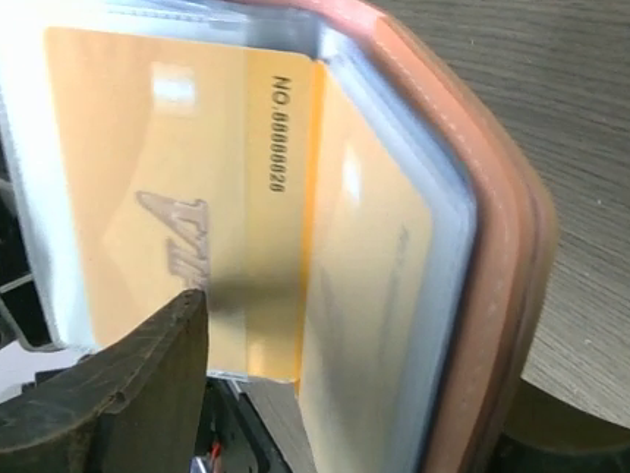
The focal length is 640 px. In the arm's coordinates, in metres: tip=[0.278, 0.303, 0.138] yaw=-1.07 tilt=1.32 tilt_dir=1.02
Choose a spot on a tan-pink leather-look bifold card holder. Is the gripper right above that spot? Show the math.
Tan-pink leather-look bifold card holder: pixel (514, 242)
Going straight down, the gripper lands at: (296, 305)
Gap right in the picture: about 0.087 m
Gap up in the picture: about 0.006 m
Picture right, in the arm's axes = (cos(yaw), sin(yaw)) = (cos(-1.07), sin(-1.07)) = (0.480, -0.877)
Picture up, in the arm's axes = (-sin(yaw), cos(yaw)) = (0.877, 0.480)
Move = gap right * picture right + gap up * picture up = 0.087 * (0.480, -0.877) + 0.006 * (0.877, 0.480) = (0.047, -0.073) m
Target = tip + move = (0.278, 0.303) + (0.047, -0.073) = (0.325, 0.230) m
Length of the move = sqrt(0.047^2 + (-0.073)^2) = 0.087 m
Lined up (within 0.02 m)? 0.087 >= 0.02, so no
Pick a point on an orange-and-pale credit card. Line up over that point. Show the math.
Orange-and-pale credit card: pixel (191, 120)
Going straight down, the gripper lands at: (296, 305)
Gap right in the picture: about 0.018 m, ignoring height (the point only appears left of the landing spot because of the viewpoint)
Gap up in the picture: about 0.035 m
Picture right, in the arm's axes = (cos(yaw), sin(yaw)) = (cos(-1.07), sin(-1.07)) = (0.480, -0.877)
Picture up, in the arm's axes = (-sin(yaw), cos(yaw)) = (0.877, 0.480)
Move = gap right * picture right + gap up * picture up = 0.018 * (0.480, -0.877) + 0.035 * (0.877, 0.480) = (0.039, 0.001) m
Target = tip + move = (0.278, 0.303) + (0.039, 0.001) = (0.317, 0.304) m
Length of the move = sqrt(0.039^2 + 0.001^2) = 0.039 m
Lined up before the move (within 0.02 m)? 0.039 >= 0.02, so no
